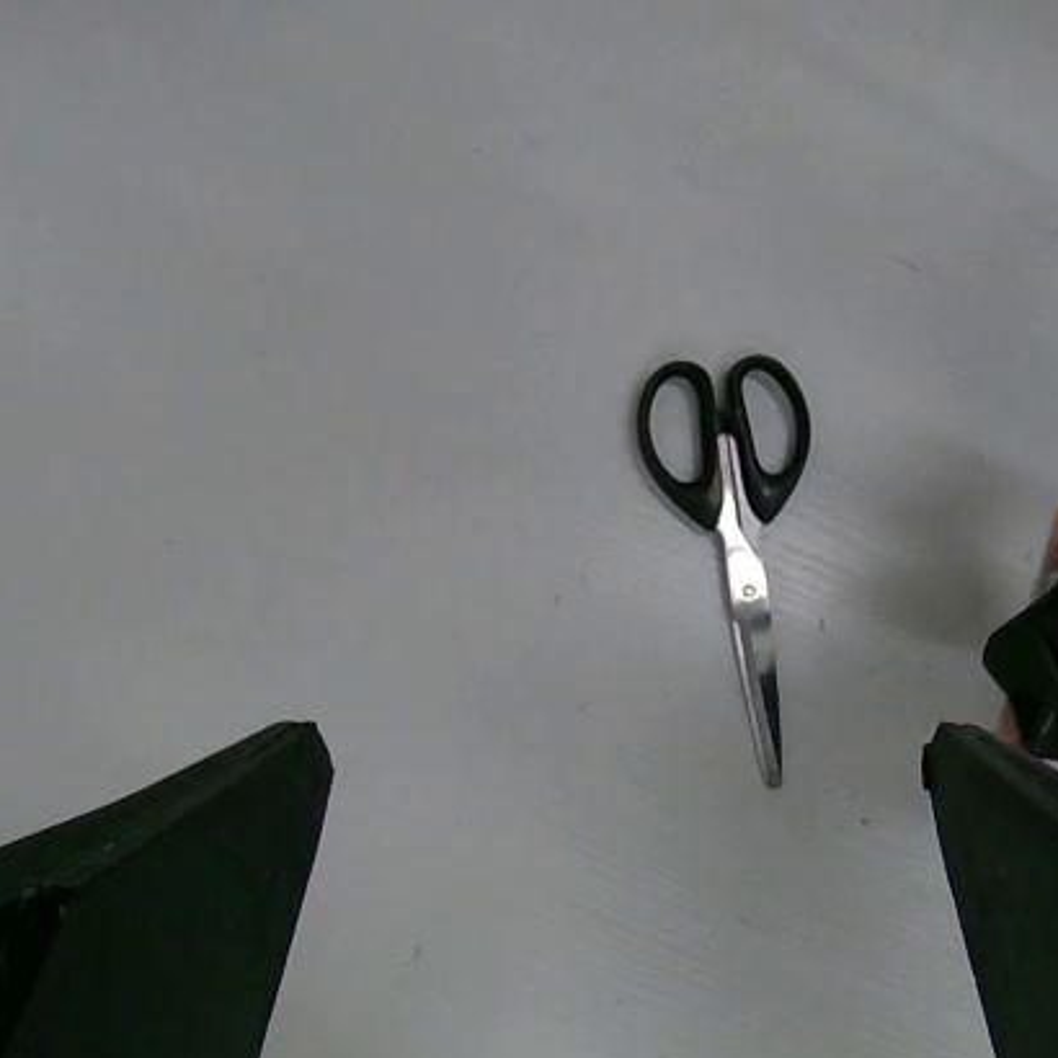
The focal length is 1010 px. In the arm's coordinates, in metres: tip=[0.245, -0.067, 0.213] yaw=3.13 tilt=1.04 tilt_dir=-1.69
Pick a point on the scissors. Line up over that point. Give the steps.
Scissors: pixel (736, 478)
Spot straight below the gripper: (541, 762)
Offset right in the image ~ 0.069 m
Offset up in the image ~ 0.102 m
Image right, in the arm's axes = (cos(yaw), sin(yaw)) = (cos(3.13), sin(3.13)) = (-1.000, 0.012)
Image up, in the arm's axes = (-sin(yaw), cos(yaw)) = (-0.012, -1.000)
Move = offset right * image right + offset up * image up = 0.069 * (-1.000, 0.012) + 0.102 * (-0.012, -1.000) = (-0.070, -0.101) m
Goal = tip + move = (0.245, -0.067) + (-0.070, -0.101) = (0.175, -0.168) m
Length of the move = sqrt((-0.070)**2 + (-0.101)**2) = 0.123 m
Lined up to begin with (within 0.02 m)? 0.123 >= 0.02, so no
